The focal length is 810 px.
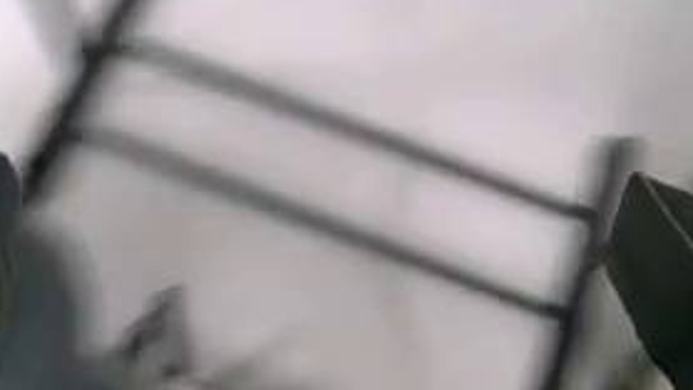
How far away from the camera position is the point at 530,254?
108.2 centimetres

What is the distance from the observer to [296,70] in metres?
1.126

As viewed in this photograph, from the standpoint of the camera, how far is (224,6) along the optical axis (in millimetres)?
1148

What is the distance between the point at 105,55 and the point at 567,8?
66.7cm

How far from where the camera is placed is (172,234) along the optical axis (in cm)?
103.0

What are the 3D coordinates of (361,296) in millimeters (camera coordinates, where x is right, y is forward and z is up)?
(16, 1036, -132)

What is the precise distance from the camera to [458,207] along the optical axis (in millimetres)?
1092

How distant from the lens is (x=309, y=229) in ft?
3.453

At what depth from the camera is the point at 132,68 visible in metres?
1.094

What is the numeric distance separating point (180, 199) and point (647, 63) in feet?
2.268

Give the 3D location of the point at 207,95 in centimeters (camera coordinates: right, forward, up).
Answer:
(-19.3, 109.3, 13.5)

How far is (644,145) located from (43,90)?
0.833 metres

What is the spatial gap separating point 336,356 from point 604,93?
53.6 cm

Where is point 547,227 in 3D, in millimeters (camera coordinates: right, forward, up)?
(261, 1098, -44)

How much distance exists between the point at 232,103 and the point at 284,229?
0.192 m

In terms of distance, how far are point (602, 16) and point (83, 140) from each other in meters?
0.762

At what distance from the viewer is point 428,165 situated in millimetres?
1105

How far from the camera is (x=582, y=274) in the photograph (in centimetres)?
107.8
